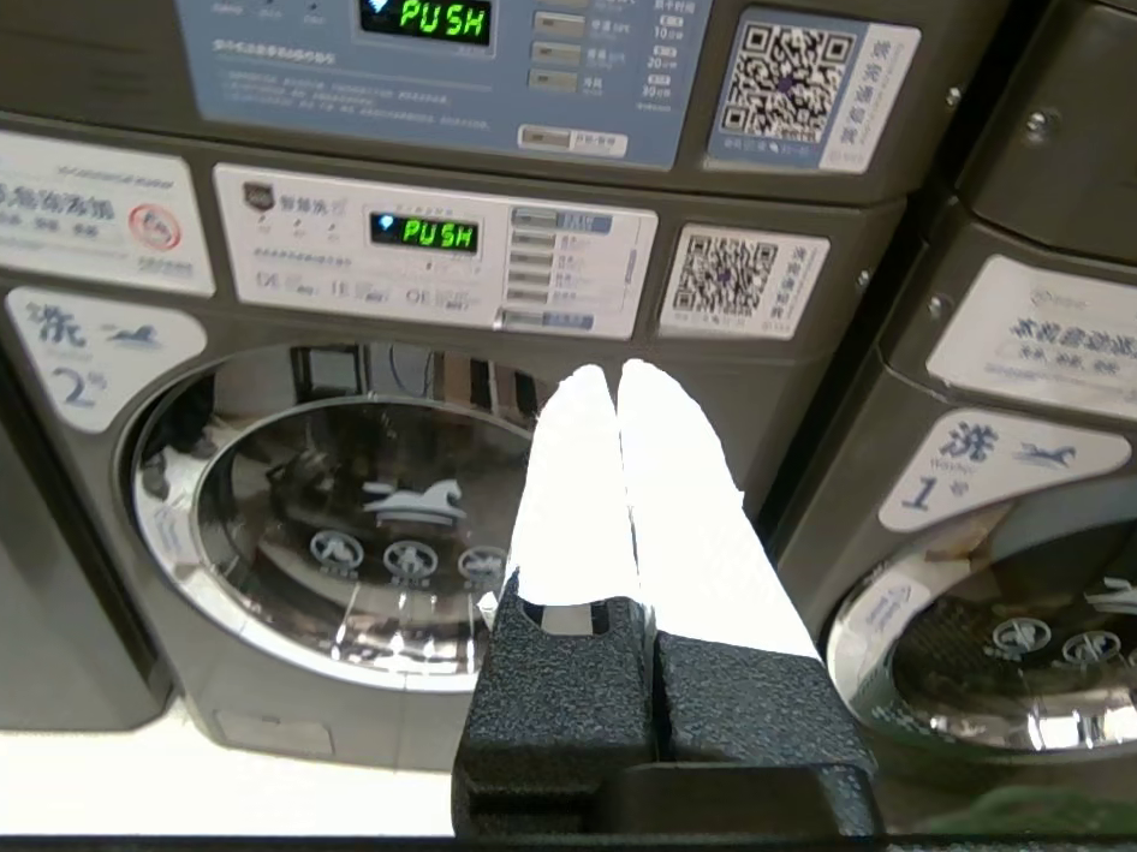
Which way should the QR code label near (746, 273) slide to reach the nearer side edge of the photo, left or right?
[A] right
[B] left
A
Suppose each object is pasted where the other one was. Is the QR code label near (746, 273) now to the left or right of the white instruction label near (1072, 343)?
[A] left
[B] right
B
